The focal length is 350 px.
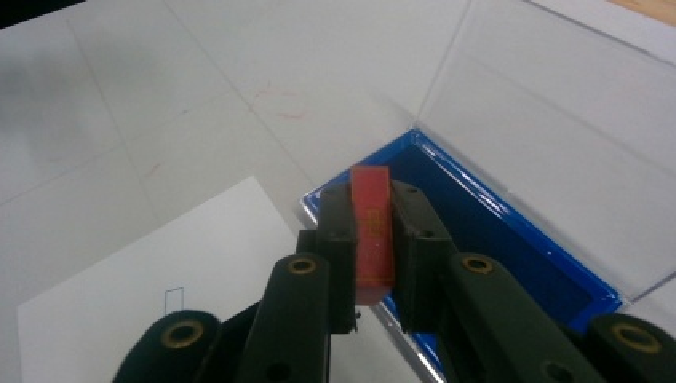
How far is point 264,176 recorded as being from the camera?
0.737ft

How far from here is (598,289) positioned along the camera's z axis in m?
0.150

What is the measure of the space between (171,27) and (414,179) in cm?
28.9

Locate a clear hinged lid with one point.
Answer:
[558, 136]

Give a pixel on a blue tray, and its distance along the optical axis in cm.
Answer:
(510,240), 16.9 cm

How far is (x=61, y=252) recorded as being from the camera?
8.16 inches

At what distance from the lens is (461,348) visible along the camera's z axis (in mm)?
65

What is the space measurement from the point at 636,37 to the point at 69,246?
0.433 metres

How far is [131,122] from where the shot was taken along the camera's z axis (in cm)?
26.5

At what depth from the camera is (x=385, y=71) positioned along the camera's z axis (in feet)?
0.886

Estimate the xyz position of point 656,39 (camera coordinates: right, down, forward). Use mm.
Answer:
(247, -118, 269)

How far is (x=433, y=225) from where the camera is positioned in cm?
8.1

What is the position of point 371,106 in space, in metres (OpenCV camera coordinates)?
(0.024, -0.062, 0.250)

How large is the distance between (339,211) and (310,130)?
0.161m

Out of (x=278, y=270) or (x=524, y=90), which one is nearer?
(x=278, y=270)

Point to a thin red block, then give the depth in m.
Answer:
[374, 233], 0.093 m

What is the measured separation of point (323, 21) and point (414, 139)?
6.88 inches

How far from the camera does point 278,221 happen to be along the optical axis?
8.05 inches

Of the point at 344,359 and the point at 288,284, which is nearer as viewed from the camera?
the point at 288,284

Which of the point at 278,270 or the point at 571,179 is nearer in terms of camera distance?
the point at 278,270
